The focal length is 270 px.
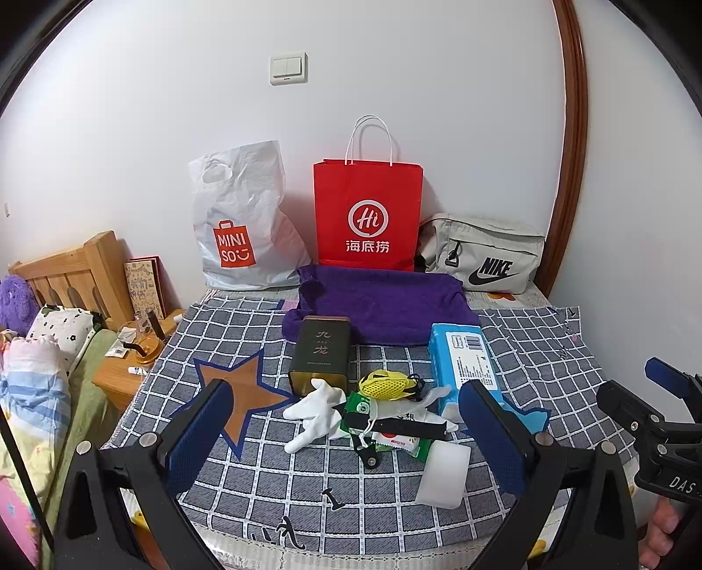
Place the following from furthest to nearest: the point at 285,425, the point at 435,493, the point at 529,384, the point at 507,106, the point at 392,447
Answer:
the point at 507,106
the point at 529,384
the point at 285,425
the point at 392,447
the point at 435,493

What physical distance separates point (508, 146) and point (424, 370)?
0.631 m

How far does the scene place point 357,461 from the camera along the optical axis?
0.971ft

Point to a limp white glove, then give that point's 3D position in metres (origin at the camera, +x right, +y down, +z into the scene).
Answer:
[314,412], at (-0.040, 0.132, 0.310)

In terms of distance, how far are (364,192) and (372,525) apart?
1.854 ft

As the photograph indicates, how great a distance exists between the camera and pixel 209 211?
46.7 centimetres

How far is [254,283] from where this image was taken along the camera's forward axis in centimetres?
57.6

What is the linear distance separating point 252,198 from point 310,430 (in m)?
0.410

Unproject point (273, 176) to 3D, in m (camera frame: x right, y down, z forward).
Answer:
(-0.139, -0.242, 0.454)

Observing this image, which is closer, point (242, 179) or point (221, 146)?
point (242, 179)

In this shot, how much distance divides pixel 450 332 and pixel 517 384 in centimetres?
15.9

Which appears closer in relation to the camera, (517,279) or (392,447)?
(392,447)

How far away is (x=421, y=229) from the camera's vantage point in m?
0.657

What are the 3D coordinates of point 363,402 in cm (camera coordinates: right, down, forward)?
(2.1, 12.1, 31.9)

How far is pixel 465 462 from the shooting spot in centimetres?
26.0

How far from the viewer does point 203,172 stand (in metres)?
0.426

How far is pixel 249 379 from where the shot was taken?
0.397 metres

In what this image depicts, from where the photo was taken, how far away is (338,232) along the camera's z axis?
1.907 feet
